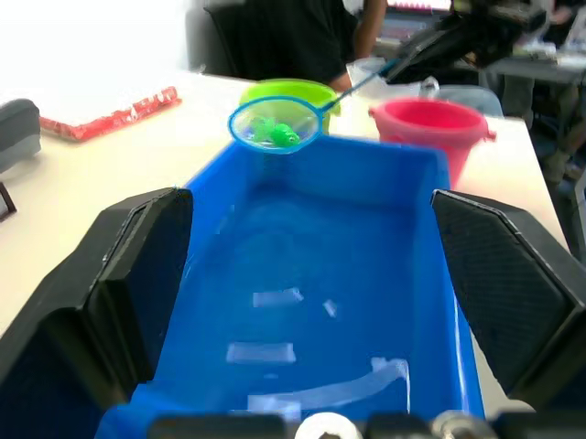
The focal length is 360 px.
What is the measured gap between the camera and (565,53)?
1.109 meters

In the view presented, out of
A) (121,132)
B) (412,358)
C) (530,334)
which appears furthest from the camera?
(121,132)

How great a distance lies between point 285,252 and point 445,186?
14.6 centimetres

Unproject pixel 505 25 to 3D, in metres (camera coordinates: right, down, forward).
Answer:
(0.161, -0.143, 0.266)

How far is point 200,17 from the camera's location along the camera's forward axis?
0.946m

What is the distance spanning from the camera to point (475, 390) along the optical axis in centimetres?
14.2

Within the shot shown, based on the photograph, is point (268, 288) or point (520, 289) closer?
point (520, 289)

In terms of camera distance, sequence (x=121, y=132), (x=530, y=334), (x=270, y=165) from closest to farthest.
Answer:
(x=530, y=334), (x=270, y=165), (x=121, y=132)

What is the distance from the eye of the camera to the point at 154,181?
43.7cm

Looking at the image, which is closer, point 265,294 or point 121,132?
point 265,294

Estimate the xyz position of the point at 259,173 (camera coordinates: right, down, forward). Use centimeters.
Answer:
(-3.3, -4.5, 38.0)

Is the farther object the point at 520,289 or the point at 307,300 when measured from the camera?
the point at 307,300

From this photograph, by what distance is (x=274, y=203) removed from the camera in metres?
0.374

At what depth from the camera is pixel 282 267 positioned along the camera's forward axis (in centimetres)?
30.4

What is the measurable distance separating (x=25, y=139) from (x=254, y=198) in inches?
13.67

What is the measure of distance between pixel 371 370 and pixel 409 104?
304mm

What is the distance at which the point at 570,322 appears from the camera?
0.055 m

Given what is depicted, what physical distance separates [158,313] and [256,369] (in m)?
0.174

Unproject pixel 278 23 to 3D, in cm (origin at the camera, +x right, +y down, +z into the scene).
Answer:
(-3.1, -50.3, 93.8)

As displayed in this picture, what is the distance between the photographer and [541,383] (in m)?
0.062

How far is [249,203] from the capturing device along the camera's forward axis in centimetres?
36.8

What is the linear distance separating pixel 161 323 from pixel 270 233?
26.4 centimetres

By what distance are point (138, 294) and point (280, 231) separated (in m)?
0.279
